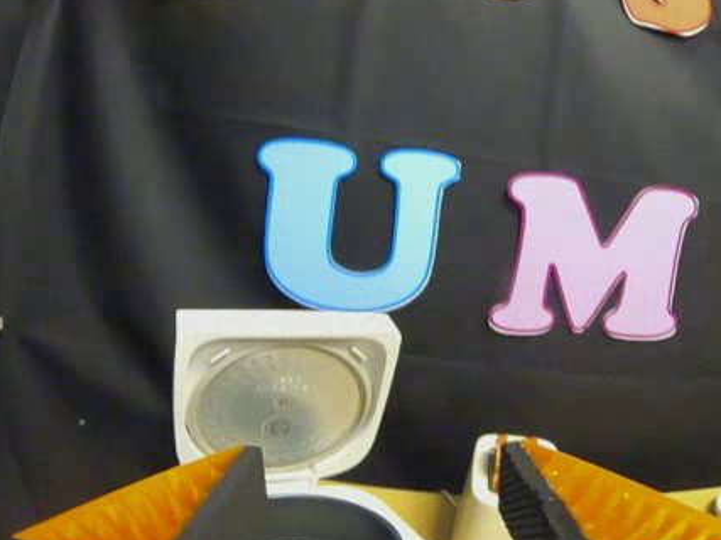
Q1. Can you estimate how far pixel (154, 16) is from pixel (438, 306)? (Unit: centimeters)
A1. About 76.5 cm.

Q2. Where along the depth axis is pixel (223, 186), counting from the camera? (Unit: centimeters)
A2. About 86.7 cm.

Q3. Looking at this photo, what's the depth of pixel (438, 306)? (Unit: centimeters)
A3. About 86.7 cm.

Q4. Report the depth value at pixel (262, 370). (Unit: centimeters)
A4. About 53.2 cm.

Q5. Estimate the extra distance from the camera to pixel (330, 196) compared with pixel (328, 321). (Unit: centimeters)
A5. About 32.1 cm.

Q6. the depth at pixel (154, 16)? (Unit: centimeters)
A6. About 82.1 cm.

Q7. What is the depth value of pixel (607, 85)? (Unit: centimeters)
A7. About 78.7 cm.

